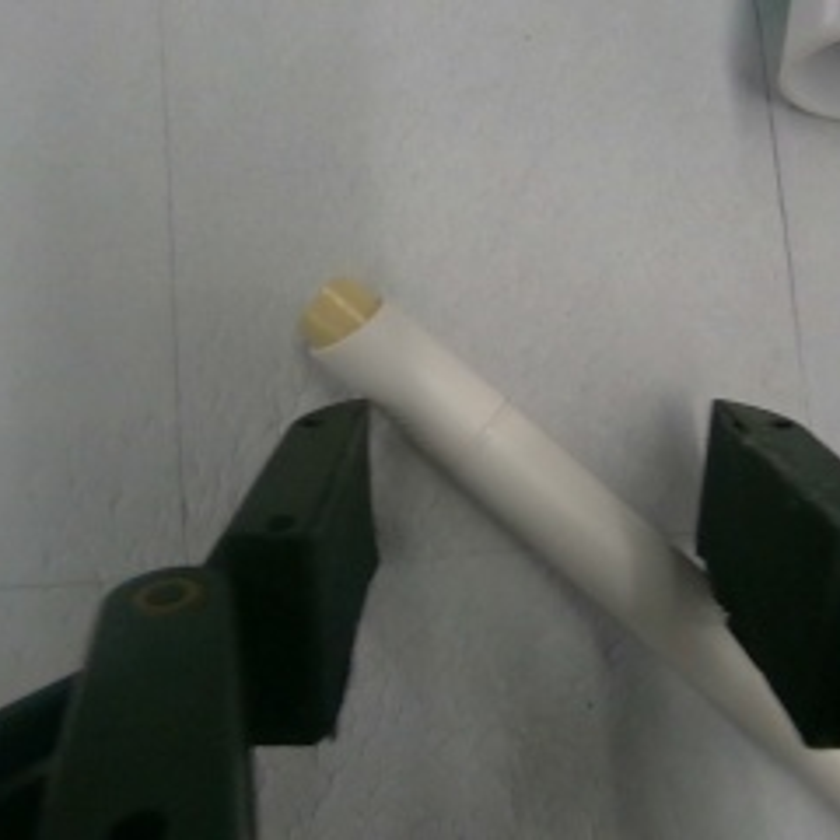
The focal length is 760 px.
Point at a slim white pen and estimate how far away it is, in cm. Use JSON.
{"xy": [376, 351], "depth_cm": 10.0}
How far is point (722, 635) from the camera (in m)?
0.089
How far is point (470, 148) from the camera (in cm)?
11.5
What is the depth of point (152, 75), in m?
0.112
